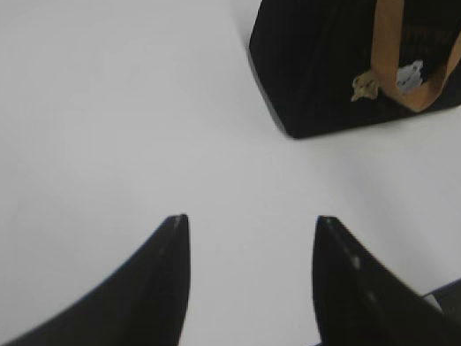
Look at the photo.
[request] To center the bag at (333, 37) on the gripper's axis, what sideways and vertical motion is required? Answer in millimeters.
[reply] 55 millimeters to the right; 30 millimeters up
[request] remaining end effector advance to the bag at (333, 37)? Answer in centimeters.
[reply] approx. 19.4 centimeters
